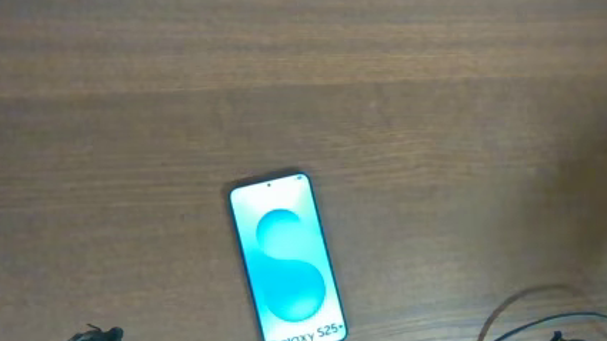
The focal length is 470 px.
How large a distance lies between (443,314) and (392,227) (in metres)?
0.099

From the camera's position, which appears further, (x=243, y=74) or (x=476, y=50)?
(x=476, y=50)

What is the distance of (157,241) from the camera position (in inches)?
16.37

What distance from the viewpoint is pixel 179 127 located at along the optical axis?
0.434 meters

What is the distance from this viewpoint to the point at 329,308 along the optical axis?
414mm

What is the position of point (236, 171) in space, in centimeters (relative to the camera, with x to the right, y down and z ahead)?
(-6.0, 0.2, 43.3)

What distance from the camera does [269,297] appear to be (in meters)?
0.410

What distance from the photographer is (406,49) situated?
472 millimetres

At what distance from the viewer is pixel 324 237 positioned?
0.431 meters

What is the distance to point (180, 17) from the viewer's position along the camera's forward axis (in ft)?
1.476

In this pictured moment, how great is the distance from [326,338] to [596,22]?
0.458 m

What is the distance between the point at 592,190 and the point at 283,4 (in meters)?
0.376

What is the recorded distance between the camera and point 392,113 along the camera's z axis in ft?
1.509

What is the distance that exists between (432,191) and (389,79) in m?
0.121

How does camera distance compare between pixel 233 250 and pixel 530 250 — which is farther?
pixel 530 250

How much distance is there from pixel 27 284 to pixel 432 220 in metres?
0.361

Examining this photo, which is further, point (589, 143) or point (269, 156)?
point (589, 143)

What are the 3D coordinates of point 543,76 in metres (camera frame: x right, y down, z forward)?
(0.261, -0.103, 0.487)

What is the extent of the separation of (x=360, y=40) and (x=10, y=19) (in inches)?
12.31

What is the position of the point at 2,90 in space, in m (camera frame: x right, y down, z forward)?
(-0.256, -0.067, 0.422)

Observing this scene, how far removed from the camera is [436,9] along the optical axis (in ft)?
1.588
